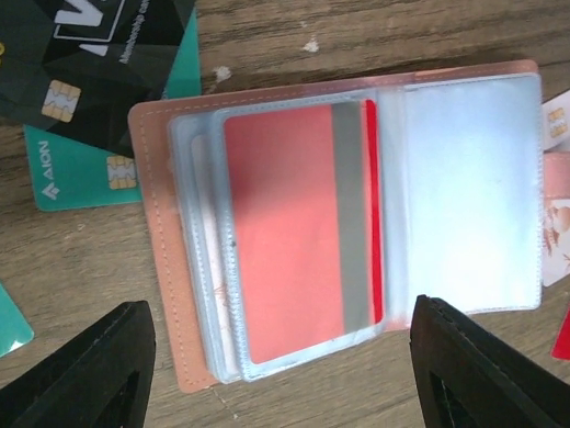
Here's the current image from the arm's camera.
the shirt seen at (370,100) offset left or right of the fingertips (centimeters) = not visible
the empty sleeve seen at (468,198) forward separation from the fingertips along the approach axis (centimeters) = 7
